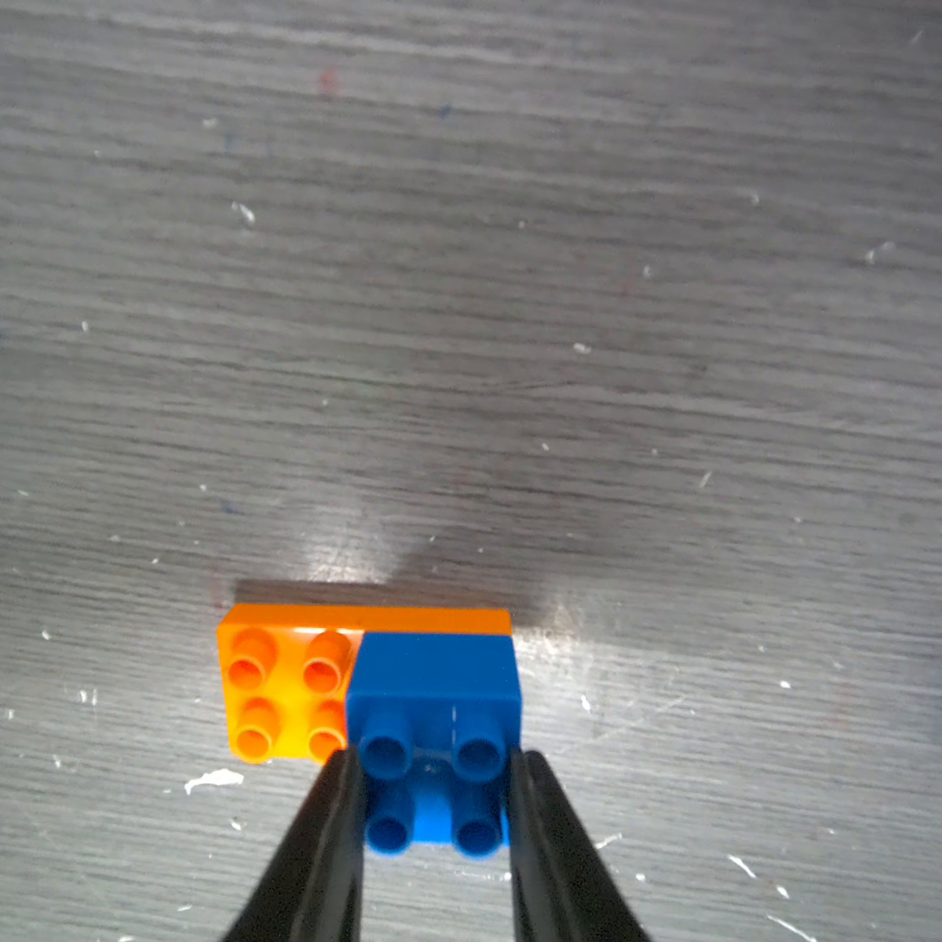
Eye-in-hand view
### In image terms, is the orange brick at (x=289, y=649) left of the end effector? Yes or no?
Yes.

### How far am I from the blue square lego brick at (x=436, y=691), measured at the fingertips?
Around 17 millimeters.

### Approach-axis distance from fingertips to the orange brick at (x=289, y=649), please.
Around 23 millimeters.

